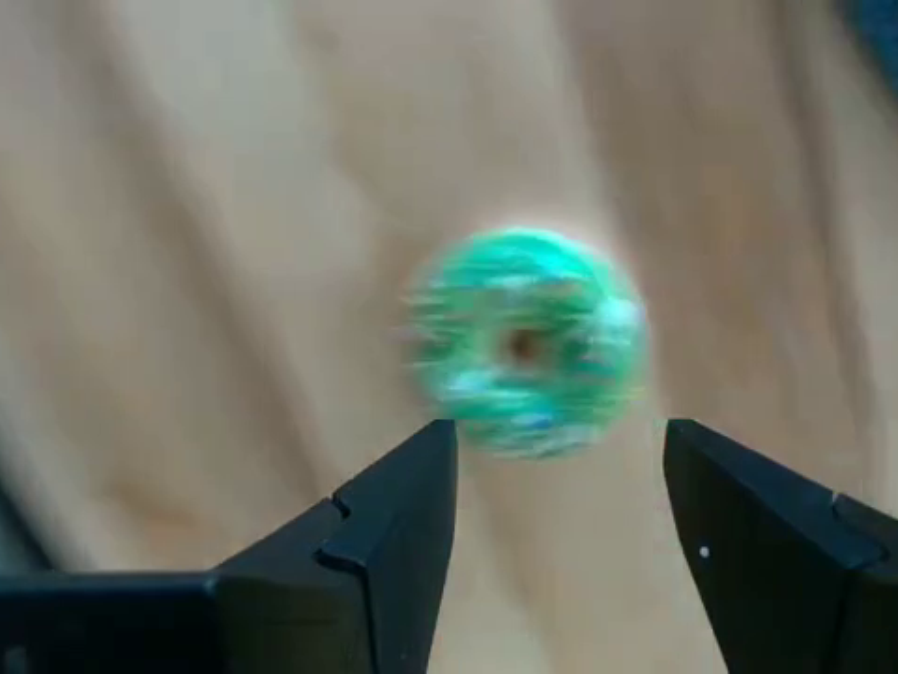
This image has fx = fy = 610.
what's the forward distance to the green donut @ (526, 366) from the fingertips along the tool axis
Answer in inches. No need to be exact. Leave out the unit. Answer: 1
